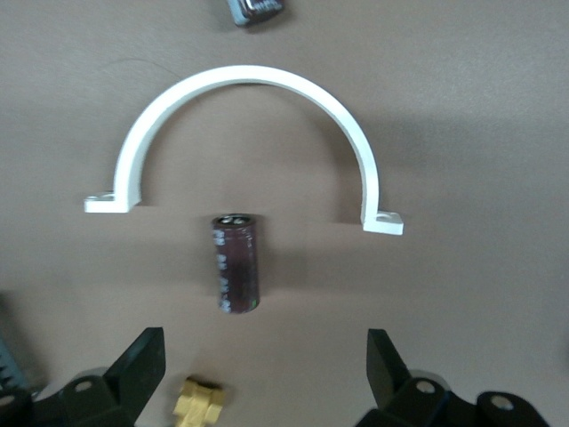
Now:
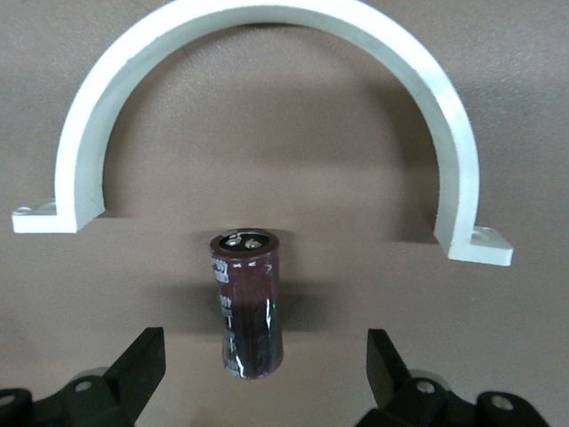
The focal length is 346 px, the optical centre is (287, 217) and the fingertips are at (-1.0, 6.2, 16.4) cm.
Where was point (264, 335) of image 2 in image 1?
[246, 283]
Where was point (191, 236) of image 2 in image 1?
[198, 218]
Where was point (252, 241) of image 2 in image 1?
[238, 219]
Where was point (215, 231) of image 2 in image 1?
[214, 215]
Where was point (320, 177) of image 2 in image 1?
[284, 179]
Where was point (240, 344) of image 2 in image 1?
[230, 289]
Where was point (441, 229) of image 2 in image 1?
[362, 213]
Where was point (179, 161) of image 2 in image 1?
[191, 168]
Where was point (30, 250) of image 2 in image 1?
[91, 225]
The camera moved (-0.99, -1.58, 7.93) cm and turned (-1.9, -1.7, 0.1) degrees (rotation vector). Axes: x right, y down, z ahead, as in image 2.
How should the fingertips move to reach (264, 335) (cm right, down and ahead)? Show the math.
Match in image 1: (246, 283)
Lens distortion: small
Corrected for the turn = (246, 283) rotated by (1.9, 1.7, -0.1) degrees = (257, 271)
Parallax in y = 271 - 335 = -64 px
Pixels from centre = 271 - 217 = 54 px
Depth = (focal length * move down - pixels from centre * move ahead) / parallax = (346 * (-1.58) - 54 * 7.93) / (-64) = (-546.68 - 428.22) / (-64) = -974.9 / (-64) = 15.2 cm
Right of the camera = (x - centre x) * depth / focal length = (264 - 287) * 15.2 / 346 = -1.0 cm
Down from the camera = (y - centre y) * depth / focal length = (335 - 217) * 15.2 / 346 = 5.2 cm
Offset = (right, down, depth) - fingertips = (-1.0, 5.2, 15.2) - (-1.0, 6.2, 16.4) = (0.0, -1.0, -1.2) cm
Is that point where the fingertips would close? maybe
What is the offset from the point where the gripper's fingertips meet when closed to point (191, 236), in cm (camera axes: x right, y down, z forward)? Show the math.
Match in image 1: (198, 218)
Lens distortion: small
Corrected for the turn = (198, 218) rotated by (1.9, 1.7, -0.1) degrees = (209, 207)
Parallax in y = 207 - 236 = -29 px
Pixels from centre = 207 - 217 = -10 px
Depth = (focal length * move down - pixels from centre * move ahead) / parallax = (346 * (-1.58) - (-10) * 7.93) / (-29) = (-546.68 - (-79.3)) / (-29) = -467.38 / (-29) = 16.1 cm
Right of the camera = (x - centre x) * depth / focal length = (191 - 287) * 16.1 / 346 = -4.5 cm
Down from the camera = (y - centre y) * depth / focal length = (236 - 217) * 16.1 / 346 = 0.9 cm
Offset = (right, down, depth) - fingertips = (-4.5, 0.9, 16.1) - (-1.0, 6.2, 16.4) = (-3.5, -5.3, -0.3) cm
Is that point where the fingertips would close? no
